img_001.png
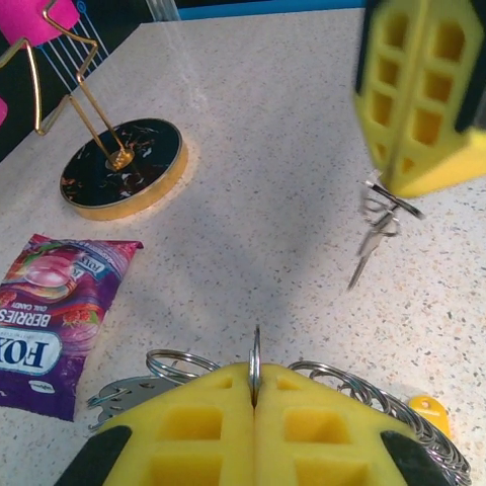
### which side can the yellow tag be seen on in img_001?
Right.

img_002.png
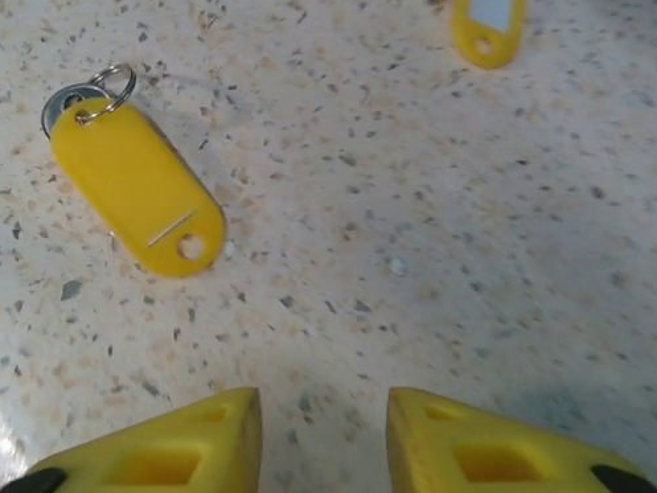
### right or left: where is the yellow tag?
Left.

